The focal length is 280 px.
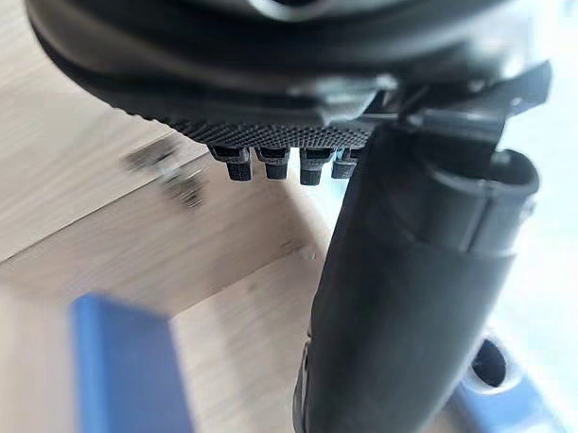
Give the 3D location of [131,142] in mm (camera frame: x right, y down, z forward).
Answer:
(-155, -73, 288)

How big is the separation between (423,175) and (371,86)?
0.016 m

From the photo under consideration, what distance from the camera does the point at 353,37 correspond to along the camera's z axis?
0.039 metres

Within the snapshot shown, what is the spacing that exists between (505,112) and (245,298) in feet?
1.990

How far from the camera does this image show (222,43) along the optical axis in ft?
0.134

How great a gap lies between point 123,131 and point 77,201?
0.095 meters

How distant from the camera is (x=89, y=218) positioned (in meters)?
0.324

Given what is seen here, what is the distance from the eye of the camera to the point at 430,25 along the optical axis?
0.123ft

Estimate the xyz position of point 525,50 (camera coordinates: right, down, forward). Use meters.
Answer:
(0.034, -0.024, 0.040)

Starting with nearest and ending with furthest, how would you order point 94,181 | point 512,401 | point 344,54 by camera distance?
1. point 344,54
2. point 512,401
3. point 94,181

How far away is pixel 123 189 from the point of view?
315 mm

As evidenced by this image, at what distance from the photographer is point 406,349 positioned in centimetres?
5.1

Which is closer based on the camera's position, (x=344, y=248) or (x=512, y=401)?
(x=344, y=248)

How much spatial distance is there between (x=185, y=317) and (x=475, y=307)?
0.640m

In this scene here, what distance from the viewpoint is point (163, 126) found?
0.287m

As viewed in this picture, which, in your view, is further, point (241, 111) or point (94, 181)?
point (94, 181)

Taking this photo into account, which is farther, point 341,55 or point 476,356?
point 476,356

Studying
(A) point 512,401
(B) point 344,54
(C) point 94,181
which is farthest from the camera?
(C) point 94,181

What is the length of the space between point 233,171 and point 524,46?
121 millimetres

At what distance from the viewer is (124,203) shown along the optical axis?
32.8 cm

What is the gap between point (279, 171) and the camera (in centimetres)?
15.6

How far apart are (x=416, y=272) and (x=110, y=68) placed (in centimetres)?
6.0

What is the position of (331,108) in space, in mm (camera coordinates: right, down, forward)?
(7, -18, 48)
